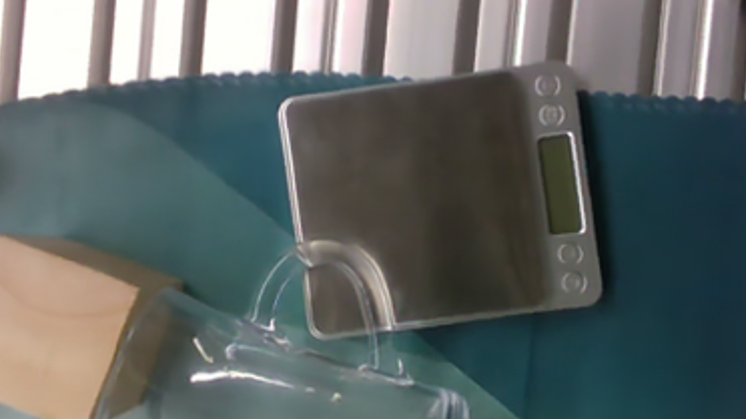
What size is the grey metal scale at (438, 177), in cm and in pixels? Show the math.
True size: about 12.4 cm
Edge pixels: (296, 221), (586, 181)
Size in the image = sqrt((586 - 296)^2 + (221 - 181)^2) = 293 px
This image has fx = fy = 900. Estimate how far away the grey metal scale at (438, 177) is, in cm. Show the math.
Depth = focal length * true size / size in the image = 900 * 12.4 / 293 = 38.1 cm
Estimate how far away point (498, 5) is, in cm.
39.8
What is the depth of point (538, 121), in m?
0.383
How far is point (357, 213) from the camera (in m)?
0.384
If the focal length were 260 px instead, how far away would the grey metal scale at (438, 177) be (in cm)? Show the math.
Depth = focal length * true size / size in the image = 260 * 12.4 / 293 = 11.0 cm
